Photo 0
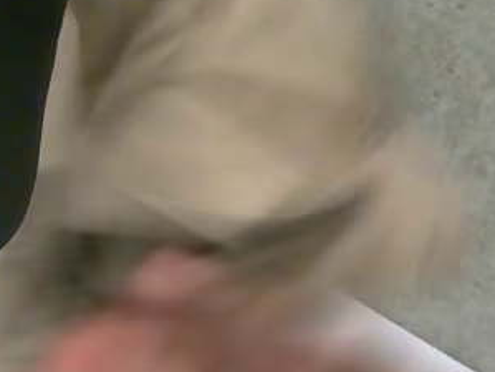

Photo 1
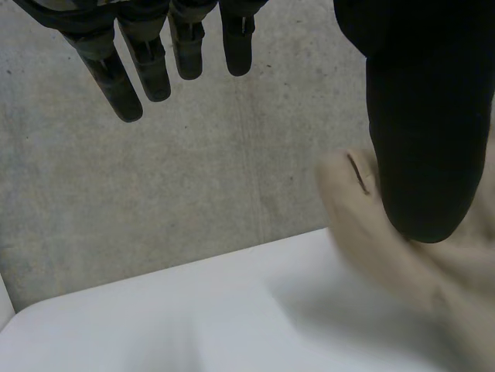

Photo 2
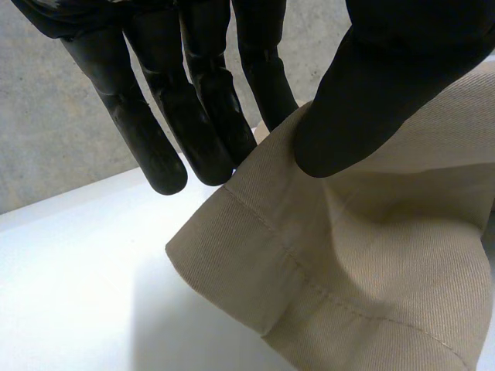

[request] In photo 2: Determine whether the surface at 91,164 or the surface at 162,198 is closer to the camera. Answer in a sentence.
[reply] Of the surface at 91,164 and the surface at 162,198, nearest the camera position is the surface at 162,198.
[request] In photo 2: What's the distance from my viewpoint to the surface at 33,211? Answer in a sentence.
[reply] The distance between the lens and the surface at 33,211 is 548mm.
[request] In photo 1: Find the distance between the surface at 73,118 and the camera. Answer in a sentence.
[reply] The camera is separated from the surface at 73,118 by 615mm.
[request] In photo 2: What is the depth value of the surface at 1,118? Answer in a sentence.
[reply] The surface at 1,118 has a depth from the camera of 546mm.
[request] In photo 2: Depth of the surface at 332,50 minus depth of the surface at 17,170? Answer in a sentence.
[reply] From the viewpoint, the surface at 332,50 is farther than the surface at 17,170 by approximately 140mm.
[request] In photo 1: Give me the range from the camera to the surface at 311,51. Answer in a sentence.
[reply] The range from the camera to the surface at 311,51 is 722mm.
